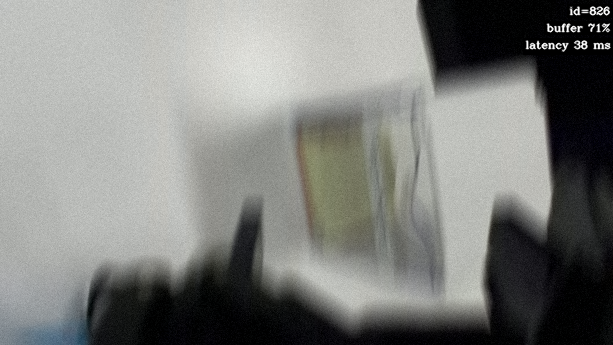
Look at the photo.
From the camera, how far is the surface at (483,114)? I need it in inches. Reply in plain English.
Roughly 10 in.

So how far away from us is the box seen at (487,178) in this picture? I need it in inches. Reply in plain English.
10 in from the camera.

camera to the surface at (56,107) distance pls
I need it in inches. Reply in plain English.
9 in.

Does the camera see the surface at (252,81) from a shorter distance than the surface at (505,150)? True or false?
false

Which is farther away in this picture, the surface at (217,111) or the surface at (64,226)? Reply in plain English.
I think the surface at (217,111).

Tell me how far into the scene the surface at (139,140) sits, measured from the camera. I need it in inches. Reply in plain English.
Around 10 in.

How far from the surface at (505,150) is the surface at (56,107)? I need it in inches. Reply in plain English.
Best guess: 11 in.

